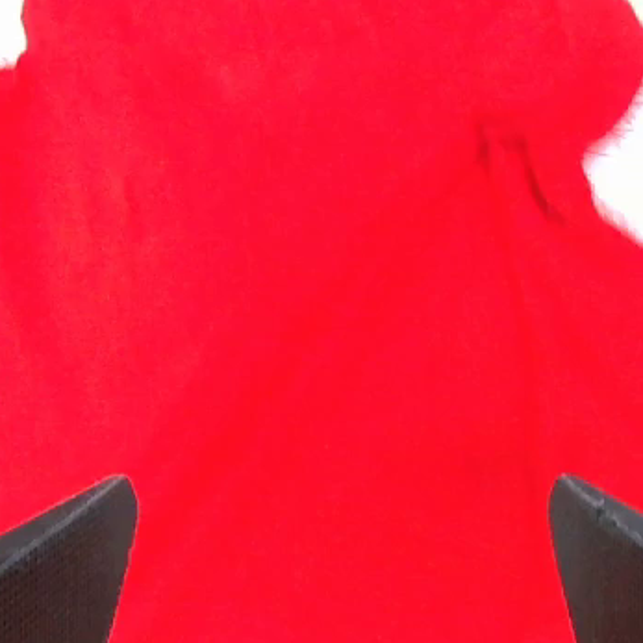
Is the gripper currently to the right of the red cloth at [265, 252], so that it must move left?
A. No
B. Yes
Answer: B. Yes
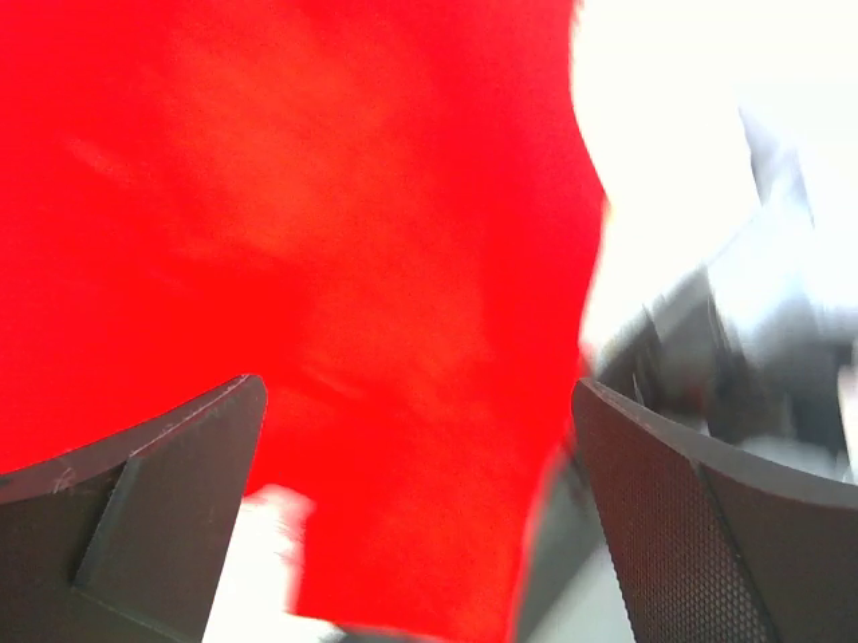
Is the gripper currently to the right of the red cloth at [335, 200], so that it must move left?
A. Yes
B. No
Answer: A. Yes
